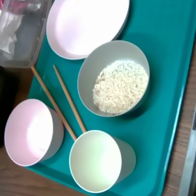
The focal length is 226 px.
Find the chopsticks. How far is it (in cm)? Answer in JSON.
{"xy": [53, 102], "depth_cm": 43.2}
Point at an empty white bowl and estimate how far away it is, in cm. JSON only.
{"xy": [29, 131], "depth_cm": 44.9}
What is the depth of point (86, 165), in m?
0.303
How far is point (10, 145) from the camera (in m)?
0.421
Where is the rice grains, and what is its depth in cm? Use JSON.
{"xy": [121, 87], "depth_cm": 36.6}
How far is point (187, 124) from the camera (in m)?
0.323
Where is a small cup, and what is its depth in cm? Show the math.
Pixel: (95, 160)
Endpoints: (86, 189), (113, 137)
Span in pixels = √((113 - 86)² + (189 - 137)²) = 59 px
True span ≈ 7.4 cm
Distance from the camera = focal length · true span / span in pixels = 226 · 7.4 / 59 = 28.3 cm
